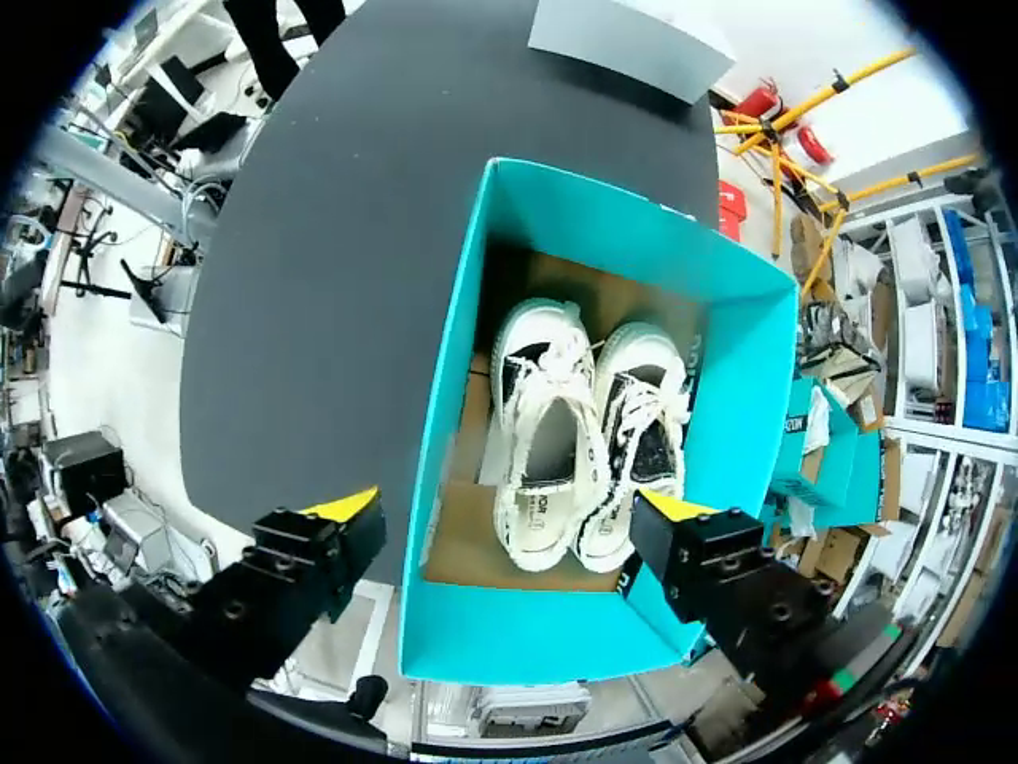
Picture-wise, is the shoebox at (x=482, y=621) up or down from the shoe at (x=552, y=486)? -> Down
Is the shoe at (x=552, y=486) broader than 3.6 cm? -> Yes
